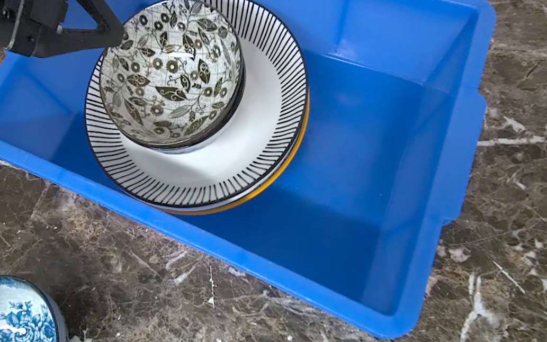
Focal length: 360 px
### hey which is further back, pixel (174, 12) or pixel (496, 129)
Reply in plain English.
Pixel (496, 129) is farther.

### What distance separates pixel (358, 189) from pixel (265, 323) in meters? Reply in plain English.
Best guess: 0.140 metres.

### the depth at the yellow-edged plate located at (275, 168) in meters? Reply in plain English.
Its depth is about 0.289 metres.

